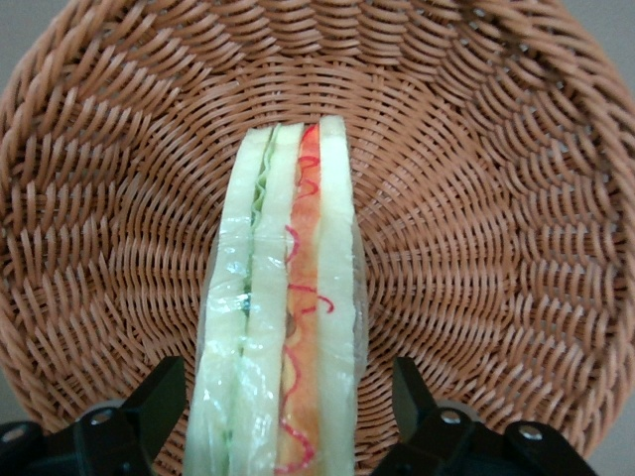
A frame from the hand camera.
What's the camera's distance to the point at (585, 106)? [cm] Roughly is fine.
About 14 centimeters
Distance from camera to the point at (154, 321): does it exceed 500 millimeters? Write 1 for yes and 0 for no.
0
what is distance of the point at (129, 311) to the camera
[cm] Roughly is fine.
About 22 centimeters
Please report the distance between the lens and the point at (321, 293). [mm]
About 125 millimeters
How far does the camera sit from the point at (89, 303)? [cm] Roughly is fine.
About 21 centimeters
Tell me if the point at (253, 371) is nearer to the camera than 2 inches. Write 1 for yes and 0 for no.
0
